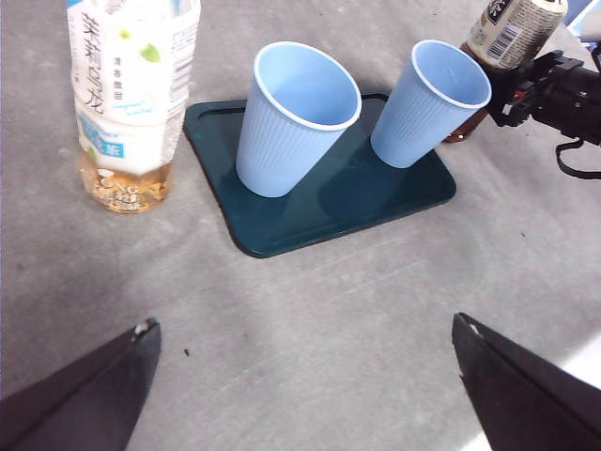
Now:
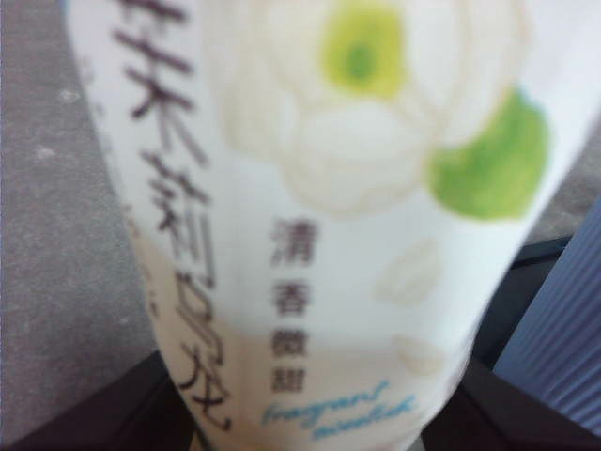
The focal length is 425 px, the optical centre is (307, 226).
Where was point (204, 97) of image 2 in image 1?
[68, 19]
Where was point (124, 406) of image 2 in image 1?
on the gripper
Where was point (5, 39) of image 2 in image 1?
out of view
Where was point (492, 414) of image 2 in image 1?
on the gripper
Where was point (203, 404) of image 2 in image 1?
on the gripper
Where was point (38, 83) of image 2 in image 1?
out of view
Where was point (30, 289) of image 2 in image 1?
out of view
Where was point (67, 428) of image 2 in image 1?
on the gripper
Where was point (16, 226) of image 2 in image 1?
out of view
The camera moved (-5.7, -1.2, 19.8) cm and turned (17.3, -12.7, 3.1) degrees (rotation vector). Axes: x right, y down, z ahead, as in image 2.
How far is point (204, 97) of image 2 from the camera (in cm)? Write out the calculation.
In image 1: (68, 19)
Lens distortion: small
With the camera's turn undone = (68, 19) rotated by (-17.3, 12.7, -3.1) degrees = (188, 181)
Parallax in y = 181 - 97 = 84 px
Pixels from centre = 181 - 226 = -45 px
Depth = (focal length * move down - pixels from centre * move ahead) / parallax = (425 * (-1.2) - (-45) * 19.8) / 84 = (-510 - (-891)) / 84 = 381 / 84 = 4.5 cm
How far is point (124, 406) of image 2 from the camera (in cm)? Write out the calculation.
In image 1: it moves with the camera, so can't triangulate
Depth by eye ≈ 7.8 cm
